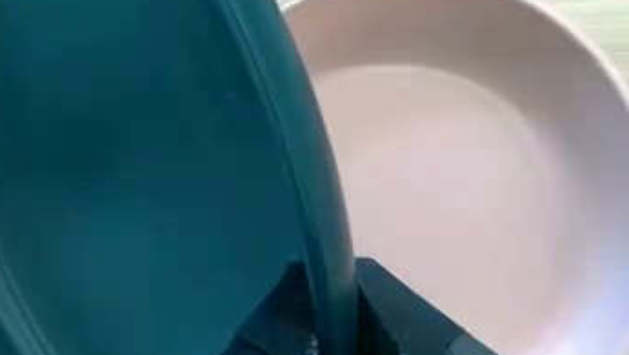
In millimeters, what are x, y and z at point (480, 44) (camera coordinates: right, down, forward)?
(70, -56, 255)

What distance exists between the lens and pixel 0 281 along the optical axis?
0.185 meters

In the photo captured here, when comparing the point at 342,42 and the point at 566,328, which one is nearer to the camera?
the point at 566,328

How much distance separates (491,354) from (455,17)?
20.6 cm

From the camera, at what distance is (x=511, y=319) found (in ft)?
0.806

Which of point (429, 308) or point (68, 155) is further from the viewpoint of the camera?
point (68, 155)

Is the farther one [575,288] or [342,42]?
[342,42]

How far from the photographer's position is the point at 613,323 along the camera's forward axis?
8.40 inches

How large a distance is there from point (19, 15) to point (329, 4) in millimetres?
145

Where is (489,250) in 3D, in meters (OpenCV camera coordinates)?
(0.075, 0.031, 0.259)

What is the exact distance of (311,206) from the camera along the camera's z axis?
8.0 centimetres

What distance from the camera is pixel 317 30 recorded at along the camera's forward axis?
27.6cm

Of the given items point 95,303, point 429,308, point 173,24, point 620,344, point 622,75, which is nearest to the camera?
point 429,308

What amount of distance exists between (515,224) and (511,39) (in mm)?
77

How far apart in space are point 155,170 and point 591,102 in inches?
6.59

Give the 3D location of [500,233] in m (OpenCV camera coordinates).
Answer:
(0.079, 0.024, 0.258)

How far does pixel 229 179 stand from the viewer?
128 millimetres

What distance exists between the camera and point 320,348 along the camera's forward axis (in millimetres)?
77

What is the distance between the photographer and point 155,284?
15.2 cm

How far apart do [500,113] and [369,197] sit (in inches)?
2.70

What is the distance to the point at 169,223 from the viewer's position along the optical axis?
0.144 m

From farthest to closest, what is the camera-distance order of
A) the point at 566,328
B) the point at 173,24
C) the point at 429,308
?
1. the point at 566,328
2. the point at 173,24
3. the point at 429,308

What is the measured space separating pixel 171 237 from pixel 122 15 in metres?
0.054
